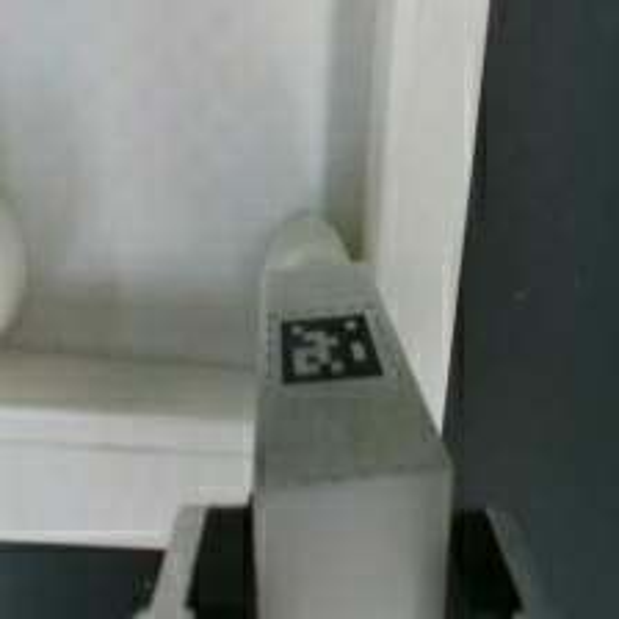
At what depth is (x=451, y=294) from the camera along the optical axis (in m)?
0.14

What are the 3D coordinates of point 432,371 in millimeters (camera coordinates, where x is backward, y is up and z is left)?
(-146, -13, -40)

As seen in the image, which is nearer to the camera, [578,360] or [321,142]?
[321,142]

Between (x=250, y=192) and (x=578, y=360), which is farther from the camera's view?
(x=578, y=360)

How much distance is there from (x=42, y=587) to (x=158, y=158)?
4.42 inches

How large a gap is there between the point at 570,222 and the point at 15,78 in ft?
0.67

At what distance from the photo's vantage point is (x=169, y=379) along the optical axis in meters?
0.16

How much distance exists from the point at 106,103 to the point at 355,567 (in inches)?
4.97

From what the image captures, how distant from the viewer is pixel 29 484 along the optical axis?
0.461 feet

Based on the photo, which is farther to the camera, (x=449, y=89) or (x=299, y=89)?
(x=299, y=89)

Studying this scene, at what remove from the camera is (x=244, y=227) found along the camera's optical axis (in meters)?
0.16

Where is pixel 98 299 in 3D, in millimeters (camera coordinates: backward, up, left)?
(-159, 1, 79)

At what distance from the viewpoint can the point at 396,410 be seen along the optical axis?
7.7cm

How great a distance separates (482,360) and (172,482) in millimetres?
122

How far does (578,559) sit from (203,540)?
193 mm

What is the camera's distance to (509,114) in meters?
0.16

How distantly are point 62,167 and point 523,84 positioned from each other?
16.5cm

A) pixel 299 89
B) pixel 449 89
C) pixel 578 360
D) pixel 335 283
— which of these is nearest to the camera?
pixel 335 283

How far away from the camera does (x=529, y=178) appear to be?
0.549 ft

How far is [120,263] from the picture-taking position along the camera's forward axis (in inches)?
6.21

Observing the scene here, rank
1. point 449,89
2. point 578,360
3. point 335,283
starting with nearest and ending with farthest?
point 335,283, point 449,89, point 578,360

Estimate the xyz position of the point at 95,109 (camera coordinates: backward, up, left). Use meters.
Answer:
(-0.148, 0.037, 0.074)

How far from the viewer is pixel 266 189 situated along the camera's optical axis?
158 millimetres
